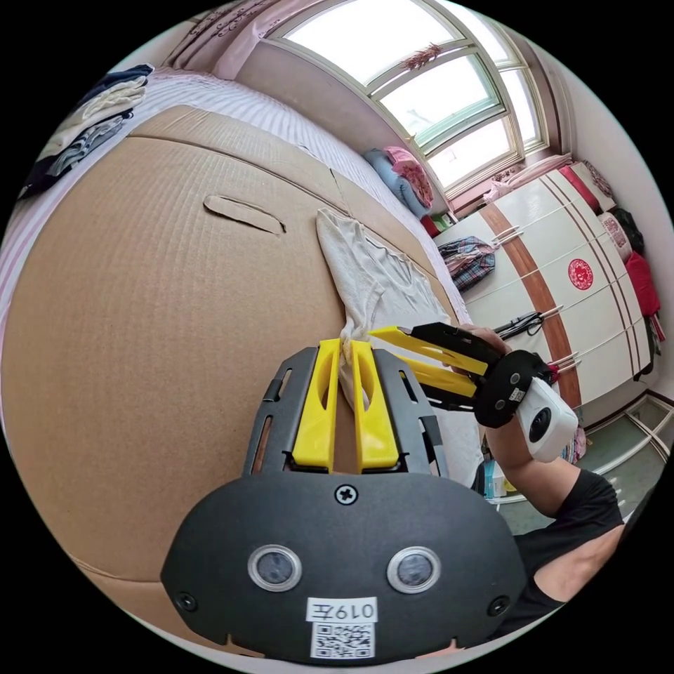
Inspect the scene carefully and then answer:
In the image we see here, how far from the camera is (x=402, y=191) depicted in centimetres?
148.5

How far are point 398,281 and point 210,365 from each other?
0.49 metres

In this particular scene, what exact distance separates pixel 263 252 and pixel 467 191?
380.2 centimetres

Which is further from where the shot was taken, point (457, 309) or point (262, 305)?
point (457, 309)

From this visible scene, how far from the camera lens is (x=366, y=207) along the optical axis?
623 millimetres

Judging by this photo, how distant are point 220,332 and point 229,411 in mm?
72

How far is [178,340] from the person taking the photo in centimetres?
13.3

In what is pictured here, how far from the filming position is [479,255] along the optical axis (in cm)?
197.4

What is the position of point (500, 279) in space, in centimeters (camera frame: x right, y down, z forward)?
(205.8, -79.1, 195.9)

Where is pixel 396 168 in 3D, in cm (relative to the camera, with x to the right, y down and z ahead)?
(49.9, -152.0, 130.5)

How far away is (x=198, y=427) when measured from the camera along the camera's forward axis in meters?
0.12

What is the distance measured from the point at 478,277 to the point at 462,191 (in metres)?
1.73

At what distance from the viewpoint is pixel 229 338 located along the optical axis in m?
0.17

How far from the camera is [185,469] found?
100 mm

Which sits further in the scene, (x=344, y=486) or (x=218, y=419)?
(x=218, y=419)

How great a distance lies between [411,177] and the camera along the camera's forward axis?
1.39 m

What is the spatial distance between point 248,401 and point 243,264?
0.504 feet

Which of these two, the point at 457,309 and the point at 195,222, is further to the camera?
the point at 457,309

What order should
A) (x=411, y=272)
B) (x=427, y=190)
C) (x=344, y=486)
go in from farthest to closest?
1. (x=427, y=190)
2. (x=411, y=272)
3. (x=344, y=486)

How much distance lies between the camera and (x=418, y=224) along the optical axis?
1.67 metres

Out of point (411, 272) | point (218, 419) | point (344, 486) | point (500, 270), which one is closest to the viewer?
point (344, 486)

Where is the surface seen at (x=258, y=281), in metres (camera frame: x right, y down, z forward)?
(-0.094, -0.070, 0.214)

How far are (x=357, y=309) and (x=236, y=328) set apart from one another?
6.82 inches
